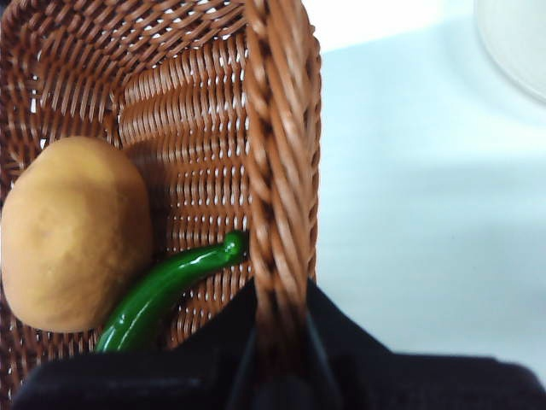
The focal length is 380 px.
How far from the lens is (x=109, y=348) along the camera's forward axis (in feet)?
0.571

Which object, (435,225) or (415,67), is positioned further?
(415,67)

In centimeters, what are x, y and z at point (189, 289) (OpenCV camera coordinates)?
(-4.8, 4.5, 20.3)

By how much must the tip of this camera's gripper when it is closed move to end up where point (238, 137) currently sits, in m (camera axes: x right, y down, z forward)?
(-0.021, -0.062, 0.064)

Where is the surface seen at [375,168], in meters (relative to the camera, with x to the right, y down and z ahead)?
(0.072, -0.026, 0.289)

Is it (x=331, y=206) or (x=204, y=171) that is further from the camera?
(x=331, y=206)

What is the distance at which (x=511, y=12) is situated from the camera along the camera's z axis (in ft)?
0.877

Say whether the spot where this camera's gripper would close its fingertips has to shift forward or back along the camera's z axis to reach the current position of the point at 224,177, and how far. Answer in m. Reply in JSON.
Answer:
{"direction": "forward", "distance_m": 0.067}

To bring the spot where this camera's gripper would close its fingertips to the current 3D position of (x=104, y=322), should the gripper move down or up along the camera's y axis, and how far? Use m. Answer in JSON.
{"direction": "down", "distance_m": 0.029}

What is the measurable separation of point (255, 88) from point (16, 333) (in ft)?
0.703

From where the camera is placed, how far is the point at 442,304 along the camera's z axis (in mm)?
243

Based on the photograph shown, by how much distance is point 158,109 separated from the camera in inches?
8.65

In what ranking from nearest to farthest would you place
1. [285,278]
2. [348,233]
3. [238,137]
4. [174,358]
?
[174,358] → [285,278] → [238,137] → [348,233]

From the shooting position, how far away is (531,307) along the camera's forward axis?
0.223 metres

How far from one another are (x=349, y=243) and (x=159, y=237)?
135mm

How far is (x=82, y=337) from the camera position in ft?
0.738

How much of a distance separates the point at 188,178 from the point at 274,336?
0.126 meters

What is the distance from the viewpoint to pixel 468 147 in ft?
0.869

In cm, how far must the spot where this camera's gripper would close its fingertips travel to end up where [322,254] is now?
16.6

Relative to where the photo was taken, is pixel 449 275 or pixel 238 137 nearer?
pixel 238 137

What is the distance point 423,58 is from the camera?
0.299 m

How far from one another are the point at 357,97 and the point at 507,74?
105mm

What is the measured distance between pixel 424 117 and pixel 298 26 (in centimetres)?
21.4

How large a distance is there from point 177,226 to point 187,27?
4.06 inches

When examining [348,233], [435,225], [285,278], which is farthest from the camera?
[348,233]

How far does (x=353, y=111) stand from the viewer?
12.25 inches

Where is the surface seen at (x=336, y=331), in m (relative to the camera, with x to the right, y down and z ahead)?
(0.013, 0.029, 0.088)
